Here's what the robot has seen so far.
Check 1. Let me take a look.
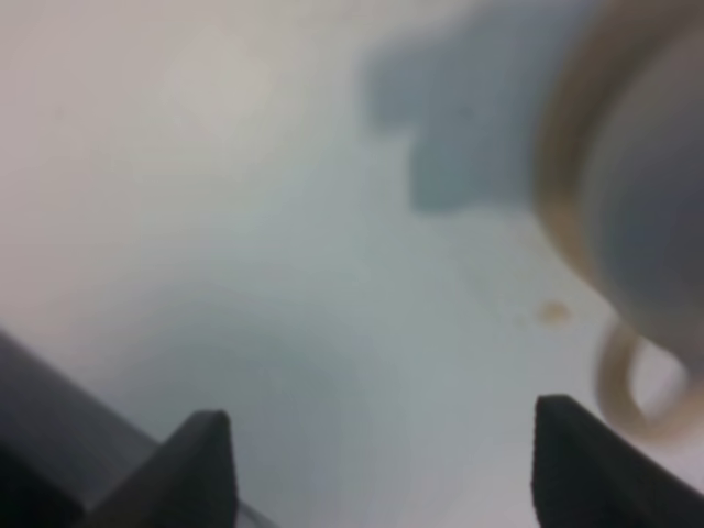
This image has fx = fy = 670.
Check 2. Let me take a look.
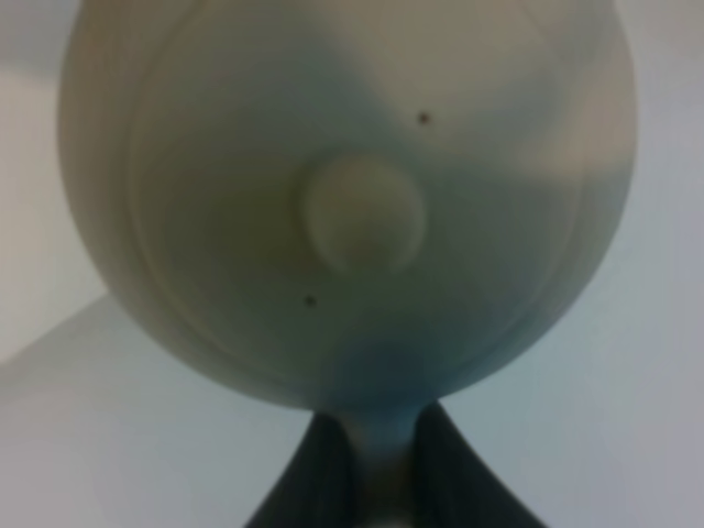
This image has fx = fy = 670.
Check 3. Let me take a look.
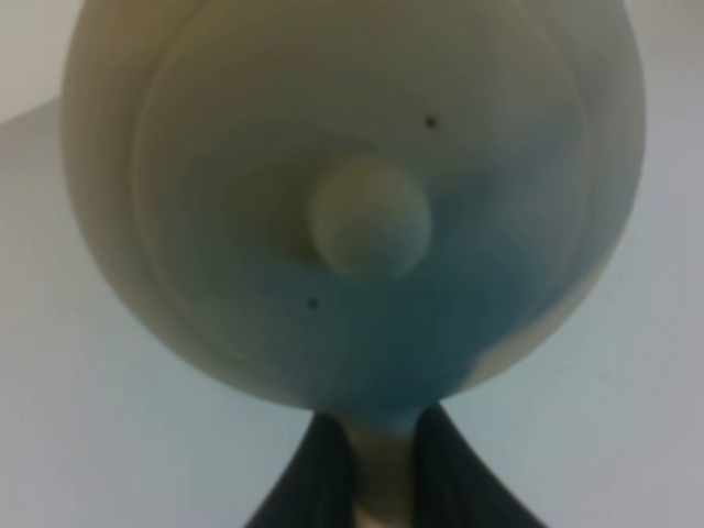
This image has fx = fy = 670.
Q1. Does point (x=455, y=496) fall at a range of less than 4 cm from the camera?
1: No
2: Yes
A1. 1: No

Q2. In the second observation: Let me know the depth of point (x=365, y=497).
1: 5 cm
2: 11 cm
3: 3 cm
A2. 2: 11 cm

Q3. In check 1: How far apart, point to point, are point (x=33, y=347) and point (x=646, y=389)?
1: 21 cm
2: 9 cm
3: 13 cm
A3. 1: 21 cm

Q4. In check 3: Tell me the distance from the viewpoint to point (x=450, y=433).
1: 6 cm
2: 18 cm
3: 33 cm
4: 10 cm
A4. 4: 10 cm

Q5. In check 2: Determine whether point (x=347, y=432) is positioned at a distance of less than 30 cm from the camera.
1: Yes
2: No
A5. 1: Yes

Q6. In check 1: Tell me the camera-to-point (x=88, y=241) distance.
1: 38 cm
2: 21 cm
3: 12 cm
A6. 2: 21 cm

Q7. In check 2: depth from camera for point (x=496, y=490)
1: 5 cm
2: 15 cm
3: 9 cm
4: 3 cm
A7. 3: 9 cm

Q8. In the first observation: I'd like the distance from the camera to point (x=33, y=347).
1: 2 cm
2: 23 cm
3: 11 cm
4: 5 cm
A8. 2: 23 cm

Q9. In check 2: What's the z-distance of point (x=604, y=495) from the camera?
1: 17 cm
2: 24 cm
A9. 2: 24 cm

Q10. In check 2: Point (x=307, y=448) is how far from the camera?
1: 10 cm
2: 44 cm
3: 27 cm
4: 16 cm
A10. 1: 10 cm

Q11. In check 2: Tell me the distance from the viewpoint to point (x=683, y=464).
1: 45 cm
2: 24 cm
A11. 2: 24 cm

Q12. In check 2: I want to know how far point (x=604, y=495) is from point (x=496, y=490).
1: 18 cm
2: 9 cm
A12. 1: 18 cm

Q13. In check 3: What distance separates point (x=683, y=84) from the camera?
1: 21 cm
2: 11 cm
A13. 1: 21 cm

